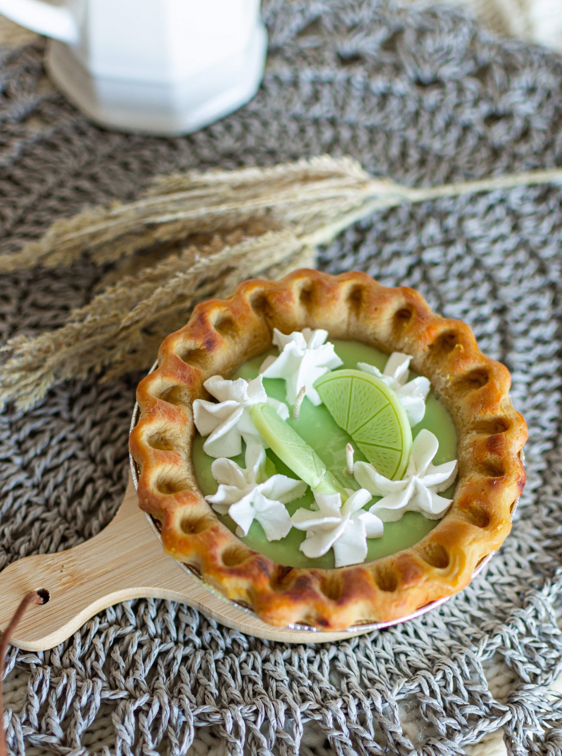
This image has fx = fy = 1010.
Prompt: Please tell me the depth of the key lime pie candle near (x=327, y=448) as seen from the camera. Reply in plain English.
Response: 14.0 in or so.

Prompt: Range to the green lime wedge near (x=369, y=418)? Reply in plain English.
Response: It's roughly 13.8 in from the lens.

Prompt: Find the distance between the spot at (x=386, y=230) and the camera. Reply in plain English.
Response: 18.4 in or so.

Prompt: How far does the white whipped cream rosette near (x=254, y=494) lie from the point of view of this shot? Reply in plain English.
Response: Depth: 13.0 in.

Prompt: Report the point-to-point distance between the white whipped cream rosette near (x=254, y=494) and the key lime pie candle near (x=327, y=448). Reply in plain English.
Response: Roughly 1.5 in in a straight line.

